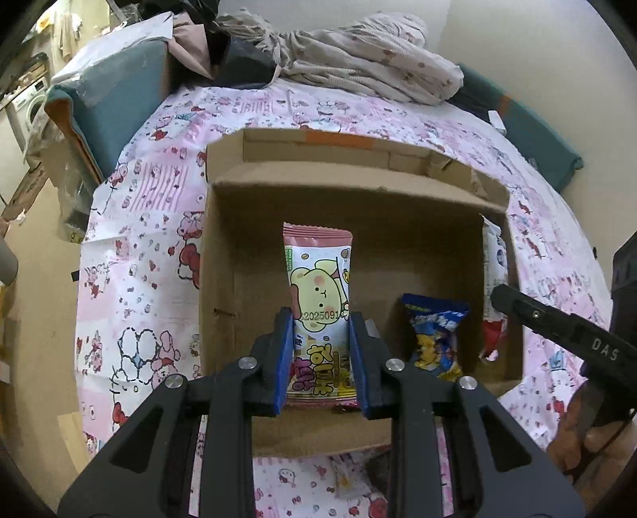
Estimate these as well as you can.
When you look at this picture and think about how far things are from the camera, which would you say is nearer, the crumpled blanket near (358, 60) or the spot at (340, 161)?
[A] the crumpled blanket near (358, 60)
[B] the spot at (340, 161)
[B]
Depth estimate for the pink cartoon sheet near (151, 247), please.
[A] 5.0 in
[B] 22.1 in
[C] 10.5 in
[C]
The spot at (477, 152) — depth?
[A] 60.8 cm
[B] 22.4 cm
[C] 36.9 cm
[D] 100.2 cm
[A]
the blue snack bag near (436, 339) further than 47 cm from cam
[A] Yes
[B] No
[B]
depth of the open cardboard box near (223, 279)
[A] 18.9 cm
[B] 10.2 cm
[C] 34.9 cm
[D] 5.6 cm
[A]
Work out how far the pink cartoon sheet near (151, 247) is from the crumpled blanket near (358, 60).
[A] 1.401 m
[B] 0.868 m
[B]
